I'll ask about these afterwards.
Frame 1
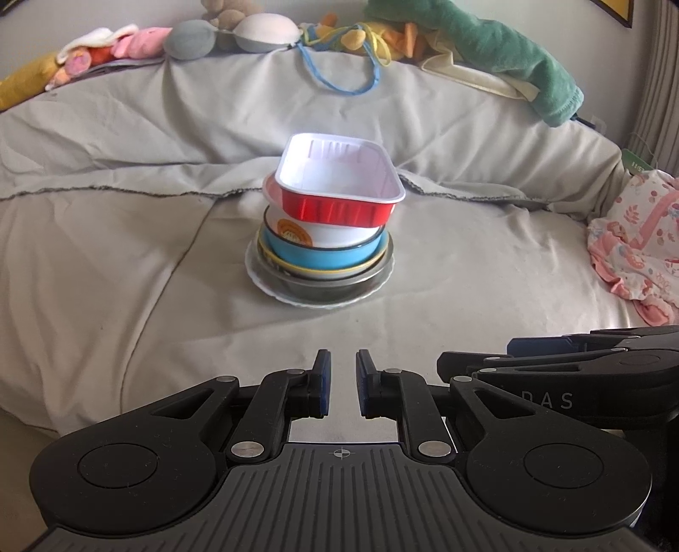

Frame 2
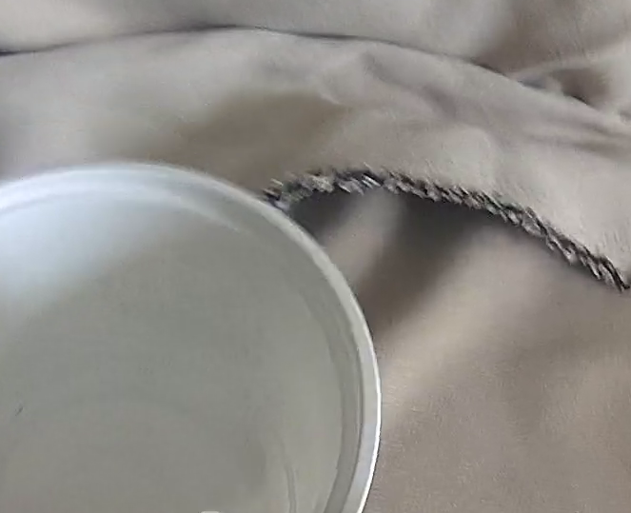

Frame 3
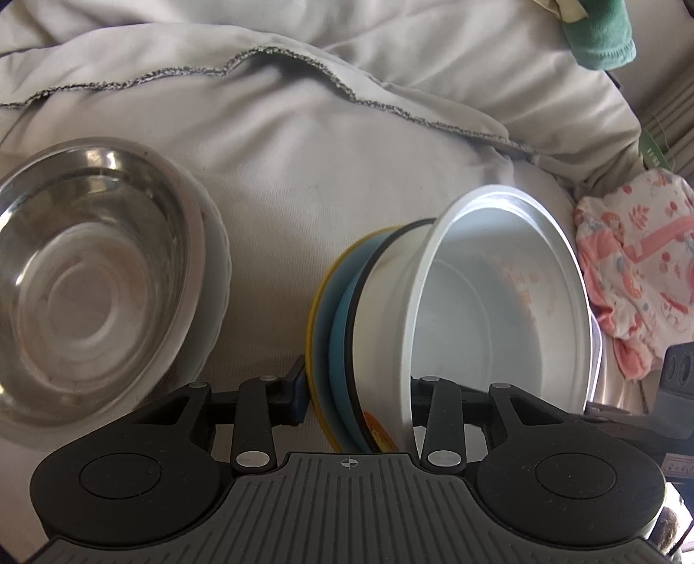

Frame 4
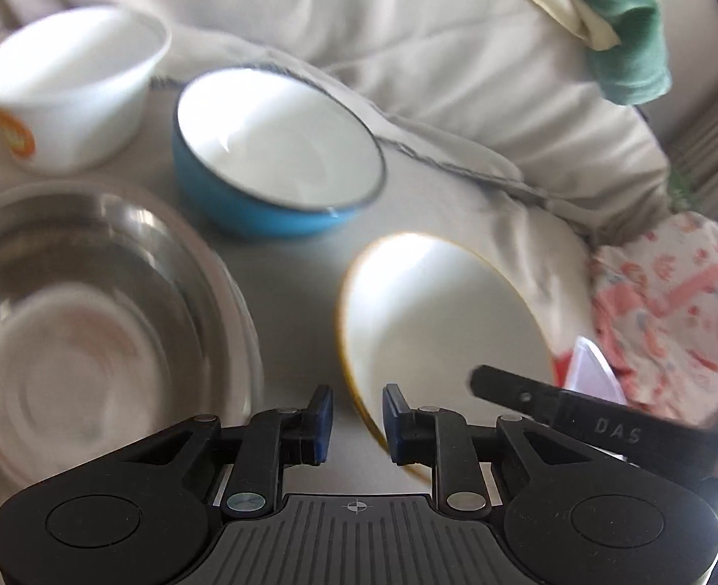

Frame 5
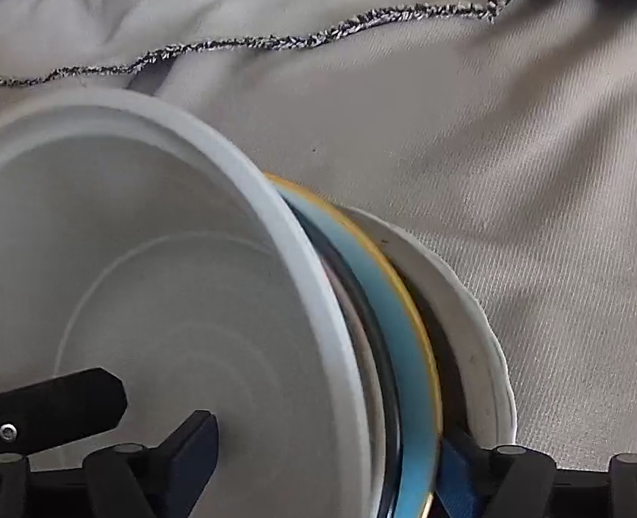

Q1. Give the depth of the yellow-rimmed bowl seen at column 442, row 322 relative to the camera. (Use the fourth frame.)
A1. 8.4 in from the camera.

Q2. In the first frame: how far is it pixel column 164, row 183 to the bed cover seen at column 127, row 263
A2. Just about 10.4 in.

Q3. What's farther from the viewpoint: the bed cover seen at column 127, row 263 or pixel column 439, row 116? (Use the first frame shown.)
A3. Pixel column 439, row 116 is the farther one.

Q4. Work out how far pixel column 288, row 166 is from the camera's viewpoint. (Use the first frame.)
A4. About 11.6 in from the camera.

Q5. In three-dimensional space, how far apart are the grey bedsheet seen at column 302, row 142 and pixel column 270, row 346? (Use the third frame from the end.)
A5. roughly 7.4 in

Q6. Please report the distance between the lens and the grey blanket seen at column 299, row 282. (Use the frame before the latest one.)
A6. That's 9.5 in.

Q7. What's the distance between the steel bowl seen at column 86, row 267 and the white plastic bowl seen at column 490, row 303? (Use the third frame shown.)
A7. Around 9.6 in, point to point.

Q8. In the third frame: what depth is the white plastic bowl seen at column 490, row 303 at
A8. 6.7 in or so.

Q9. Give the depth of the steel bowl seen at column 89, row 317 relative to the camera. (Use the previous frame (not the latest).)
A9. I'd say 6.1 in.

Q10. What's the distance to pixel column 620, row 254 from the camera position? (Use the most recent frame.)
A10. I'd estimate 8.2 in.

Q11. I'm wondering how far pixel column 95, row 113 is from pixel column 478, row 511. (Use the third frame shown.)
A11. Estimated: 14.5 in.

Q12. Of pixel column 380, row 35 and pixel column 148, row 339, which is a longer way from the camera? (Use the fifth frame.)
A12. Probably pixel column 380, row 35.

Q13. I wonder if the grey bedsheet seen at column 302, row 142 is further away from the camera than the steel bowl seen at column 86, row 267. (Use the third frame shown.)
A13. Yes.

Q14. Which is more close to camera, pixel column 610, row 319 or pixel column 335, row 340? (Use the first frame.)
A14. The nearer one is pixel column 335, row 340.

